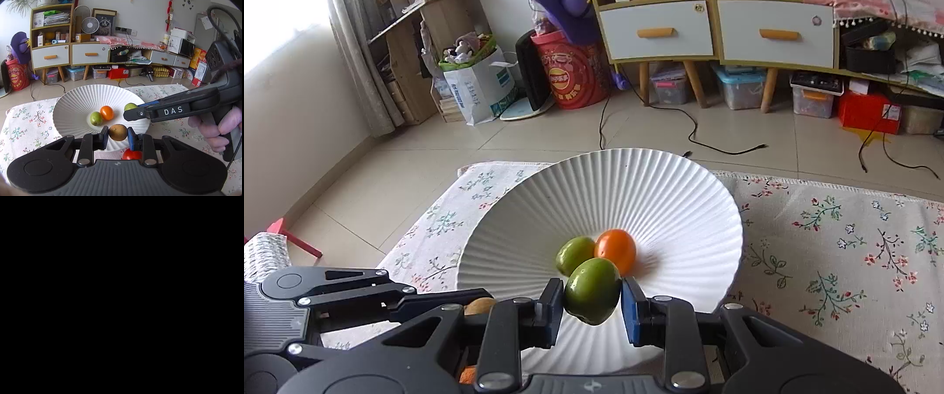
The distance between the lens and the smaller green fruit located at (96, 118) is 23 cm.
The white ribbed ceramic plate located at (72, 105) and the floral tablecloth located at (27, 120) are 14 cm apart.
How much farther the round red tomato located at (132, 155) is than the small brown fuzzy kiwi-like fruit located at (118, 132) from the camera: 3 cm.
The camera sees the white ribbed ceramic plate located at (72, 105) at a depth of 25 cm.
The orange cherry tomato located at (107, 113) sits 24 cm from the camera.
Measured from the camera, the floral tablecloth located at (27, 120) is 22 cm away.
The spot at (138, 66) has a depth from the camera of 129 cm.
The direct distance between the round red tomato located at (132, 155) and the smaller green fruit located at (96, 118) works out to 10 cm.
